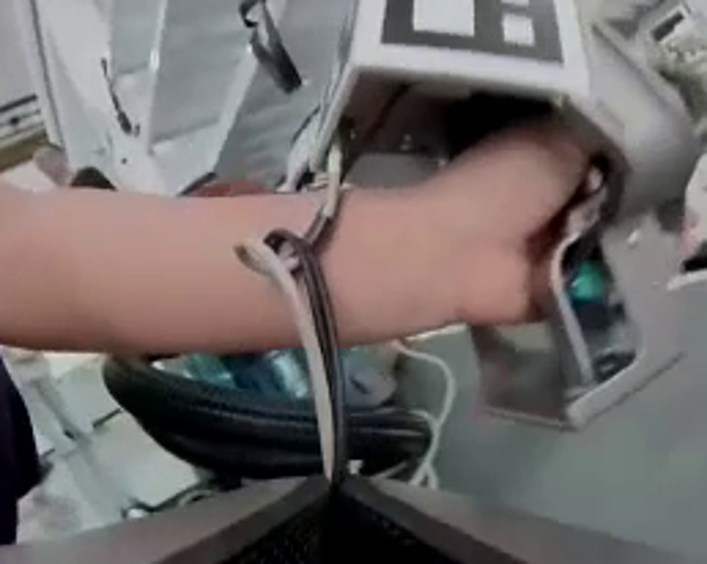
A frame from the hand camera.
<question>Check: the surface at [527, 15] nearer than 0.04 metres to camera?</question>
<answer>no</answer>
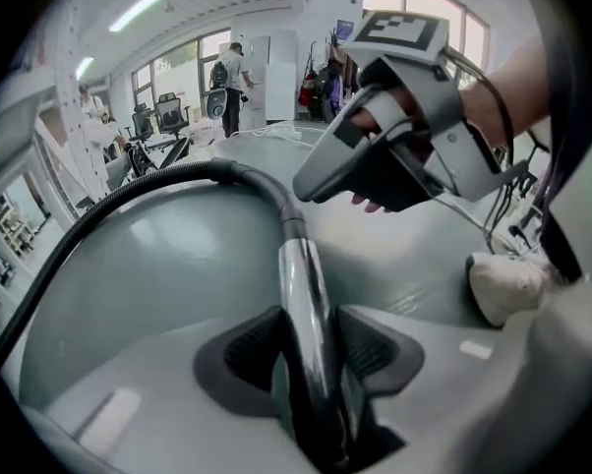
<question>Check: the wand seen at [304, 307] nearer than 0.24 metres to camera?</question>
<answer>yes</answer>
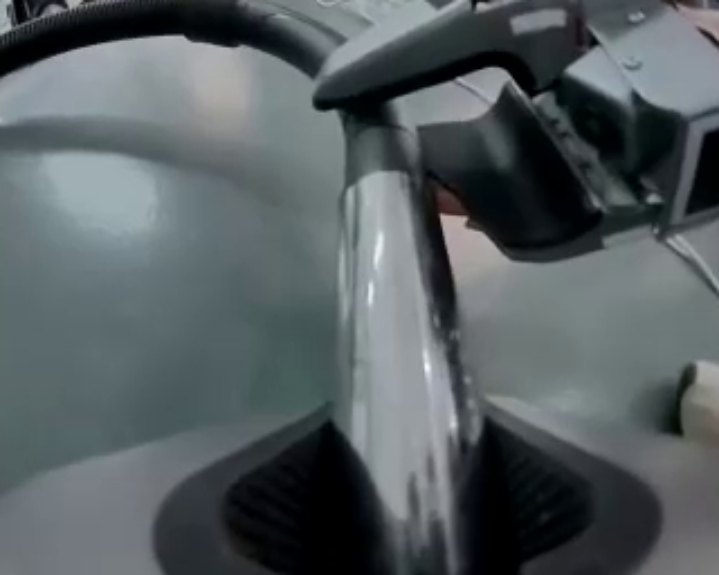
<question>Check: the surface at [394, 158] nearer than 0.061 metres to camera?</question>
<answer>no</answer>
